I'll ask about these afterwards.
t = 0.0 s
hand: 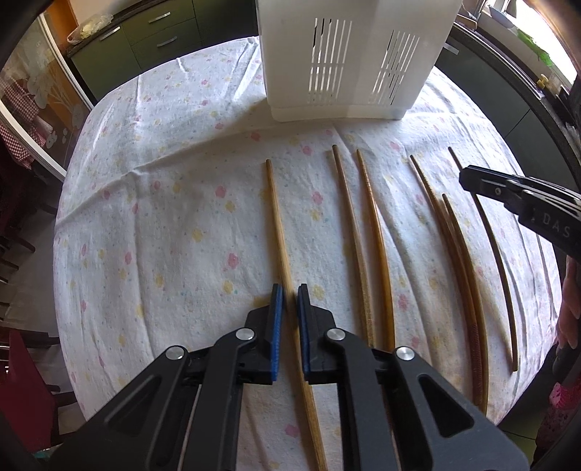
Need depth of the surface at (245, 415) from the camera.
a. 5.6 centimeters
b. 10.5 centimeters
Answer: b
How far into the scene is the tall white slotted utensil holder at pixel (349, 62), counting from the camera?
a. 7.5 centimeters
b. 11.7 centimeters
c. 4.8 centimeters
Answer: b
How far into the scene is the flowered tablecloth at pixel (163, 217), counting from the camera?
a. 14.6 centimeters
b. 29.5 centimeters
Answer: a
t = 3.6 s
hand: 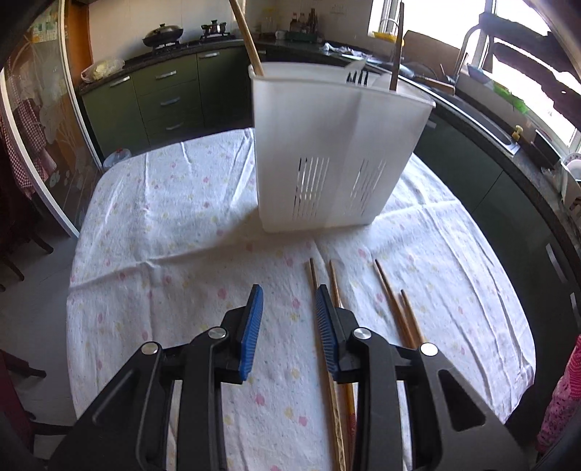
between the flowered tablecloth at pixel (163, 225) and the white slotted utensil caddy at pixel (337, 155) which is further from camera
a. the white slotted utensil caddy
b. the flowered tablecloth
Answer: b
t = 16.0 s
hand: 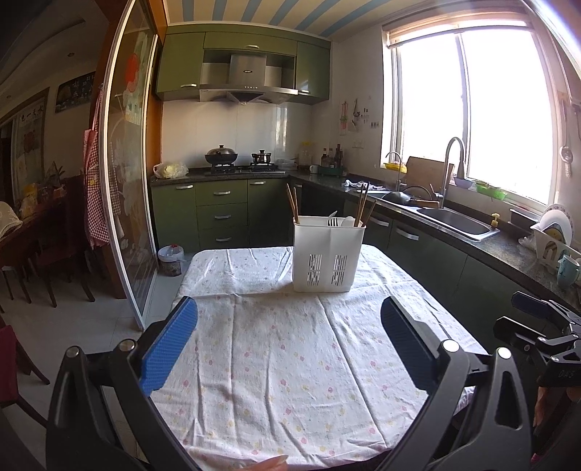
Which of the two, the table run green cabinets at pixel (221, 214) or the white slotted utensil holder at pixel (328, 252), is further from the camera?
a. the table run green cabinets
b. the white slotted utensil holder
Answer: a
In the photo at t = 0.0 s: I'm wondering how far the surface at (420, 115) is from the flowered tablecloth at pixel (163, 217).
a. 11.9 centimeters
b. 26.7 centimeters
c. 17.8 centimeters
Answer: b
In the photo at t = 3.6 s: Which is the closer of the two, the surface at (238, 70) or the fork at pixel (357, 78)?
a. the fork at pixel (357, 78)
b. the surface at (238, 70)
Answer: a
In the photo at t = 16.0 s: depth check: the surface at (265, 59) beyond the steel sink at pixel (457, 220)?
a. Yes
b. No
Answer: a
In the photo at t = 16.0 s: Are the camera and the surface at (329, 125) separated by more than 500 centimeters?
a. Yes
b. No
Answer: b
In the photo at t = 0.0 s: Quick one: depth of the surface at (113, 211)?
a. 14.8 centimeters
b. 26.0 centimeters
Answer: a
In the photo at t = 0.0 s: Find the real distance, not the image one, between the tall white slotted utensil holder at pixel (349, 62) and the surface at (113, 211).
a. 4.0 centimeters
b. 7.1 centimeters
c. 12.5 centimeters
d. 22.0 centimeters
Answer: d
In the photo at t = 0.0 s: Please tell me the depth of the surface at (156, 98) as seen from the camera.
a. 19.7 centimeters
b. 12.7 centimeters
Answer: a
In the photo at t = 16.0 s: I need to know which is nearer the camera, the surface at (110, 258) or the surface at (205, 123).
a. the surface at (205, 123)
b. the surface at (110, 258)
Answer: b
